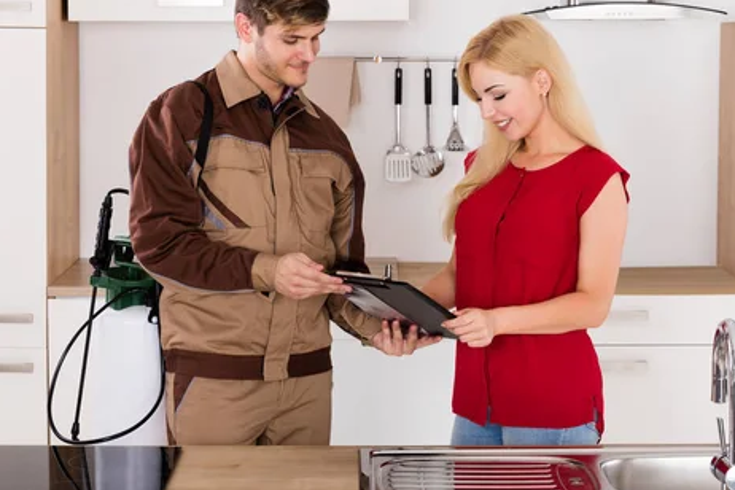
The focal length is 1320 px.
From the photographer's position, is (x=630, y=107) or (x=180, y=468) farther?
(x=630, y=107)

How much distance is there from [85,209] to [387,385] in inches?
46.1

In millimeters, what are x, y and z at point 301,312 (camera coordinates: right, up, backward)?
(-132, -135, -2634)

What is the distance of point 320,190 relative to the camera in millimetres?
2670

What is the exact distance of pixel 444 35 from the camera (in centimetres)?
416

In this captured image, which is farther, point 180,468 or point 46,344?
point 46,344

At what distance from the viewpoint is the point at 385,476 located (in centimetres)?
213

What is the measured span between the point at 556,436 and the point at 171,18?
1934 mm

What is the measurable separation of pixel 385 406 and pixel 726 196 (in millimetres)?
1283

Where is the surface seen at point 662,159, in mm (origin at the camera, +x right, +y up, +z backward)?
(949, 274, -4217)

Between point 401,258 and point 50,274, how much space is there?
112cm

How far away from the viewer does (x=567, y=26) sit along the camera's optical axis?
415 centimetres

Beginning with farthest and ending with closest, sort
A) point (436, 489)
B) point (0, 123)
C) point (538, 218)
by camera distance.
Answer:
point (0, 123), point (538, 218), point (436, 489)

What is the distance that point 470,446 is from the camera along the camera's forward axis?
93.1 inches

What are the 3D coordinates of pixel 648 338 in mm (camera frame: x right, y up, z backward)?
(799, -265, -3740)

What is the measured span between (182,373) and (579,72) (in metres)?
2.05

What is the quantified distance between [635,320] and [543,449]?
1537 mm

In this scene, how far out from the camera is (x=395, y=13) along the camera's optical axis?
3.86m

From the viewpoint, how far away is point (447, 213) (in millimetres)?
2714

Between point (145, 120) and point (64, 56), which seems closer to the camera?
point (145, 120)

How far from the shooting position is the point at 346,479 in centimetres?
209

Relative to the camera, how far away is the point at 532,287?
2506 millimetres

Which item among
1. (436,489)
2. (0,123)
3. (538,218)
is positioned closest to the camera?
(436,489)
